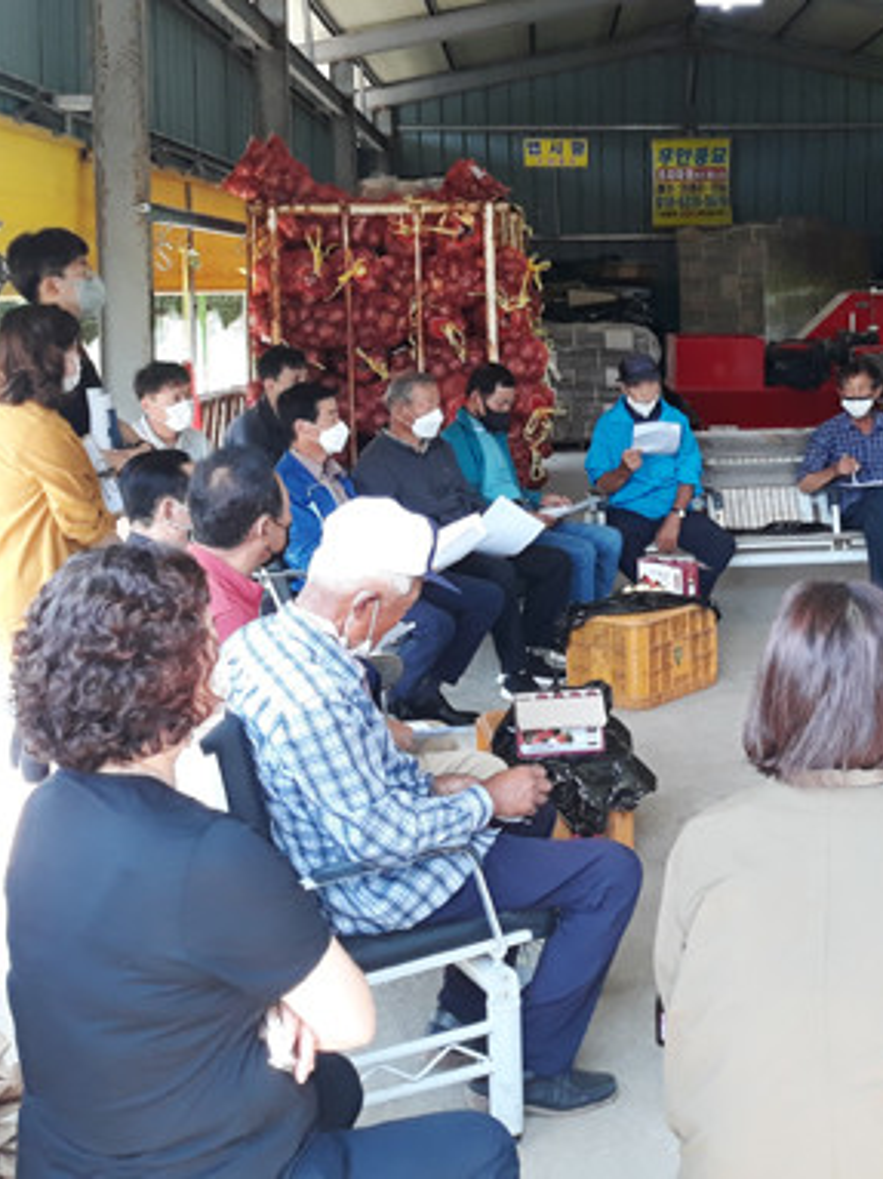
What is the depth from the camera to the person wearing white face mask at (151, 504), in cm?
415.8
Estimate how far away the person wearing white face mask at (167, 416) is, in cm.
569.9
